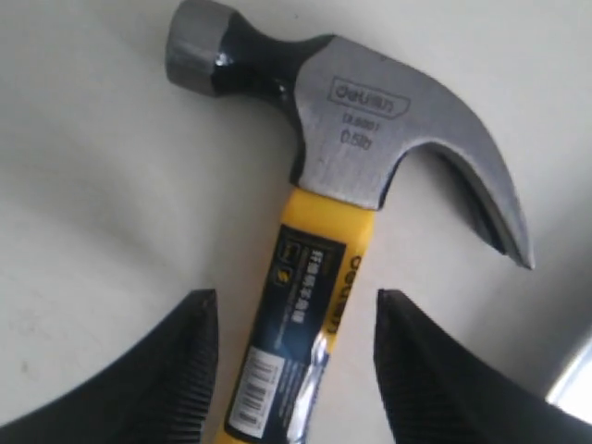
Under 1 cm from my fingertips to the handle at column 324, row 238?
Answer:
nope
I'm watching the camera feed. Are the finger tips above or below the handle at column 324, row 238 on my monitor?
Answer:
below
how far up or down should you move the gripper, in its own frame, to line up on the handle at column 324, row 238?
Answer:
up: 2.1 cm
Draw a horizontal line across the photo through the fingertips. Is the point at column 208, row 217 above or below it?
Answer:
above
